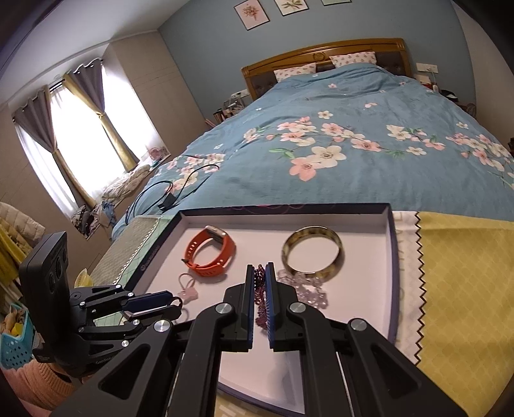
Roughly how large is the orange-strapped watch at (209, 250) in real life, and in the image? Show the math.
Actual size ≈ 6.0 cm
Opposite edges: (197, 273), (222, 229)
Apparent size = √((222 - 197)² + (273 - 229)²) = 51 px
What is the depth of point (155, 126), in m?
1.985
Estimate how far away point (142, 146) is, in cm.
219.6
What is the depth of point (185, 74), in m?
2.084
